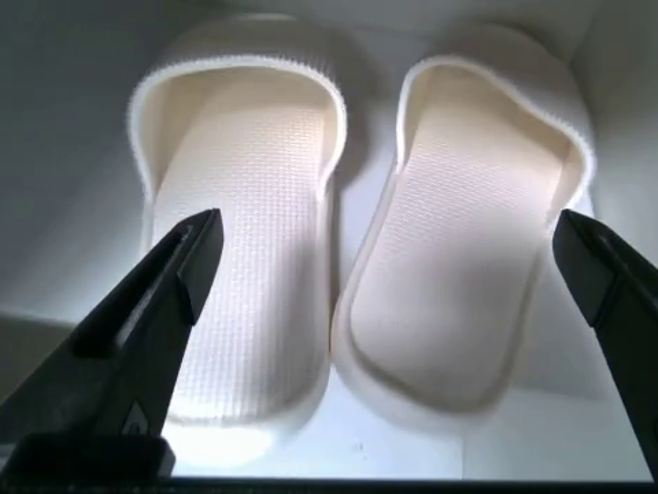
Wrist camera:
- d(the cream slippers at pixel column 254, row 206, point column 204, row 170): 28mm
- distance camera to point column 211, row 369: 141mm
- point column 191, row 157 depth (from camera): 185mm
